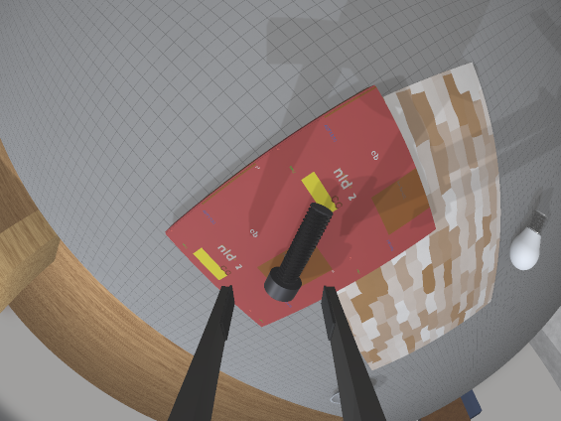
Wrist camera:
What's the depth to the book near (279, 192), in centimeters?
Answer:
about 14.5 centimeters
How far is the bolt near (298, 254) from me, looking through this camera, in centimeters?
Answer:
about 14.0 centimeters
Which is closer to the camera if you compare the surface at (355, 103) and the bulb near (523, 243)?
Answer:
the surface at (355, 103)
